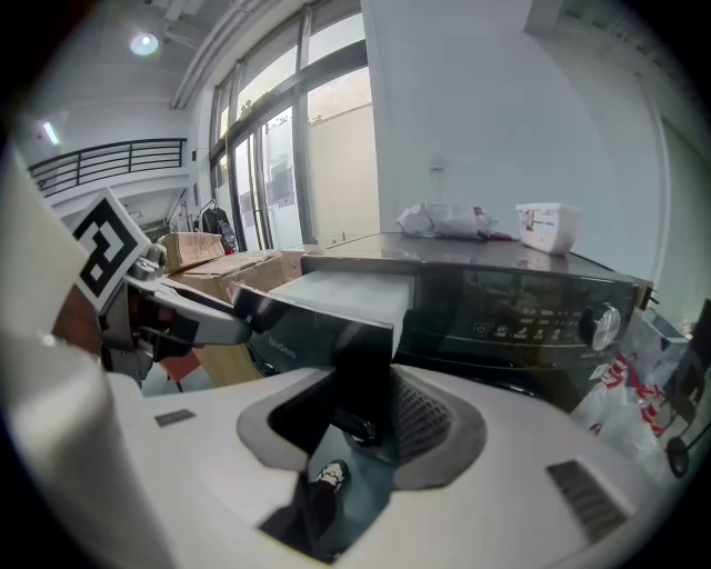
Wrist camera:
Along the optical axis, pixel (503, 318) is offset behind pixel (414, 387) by 3 in.
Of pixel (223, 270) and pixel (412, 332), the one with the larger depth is pixel (223, 270).
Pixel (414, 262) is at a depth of 8 in.
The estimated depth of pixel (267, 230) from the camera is 81 in.
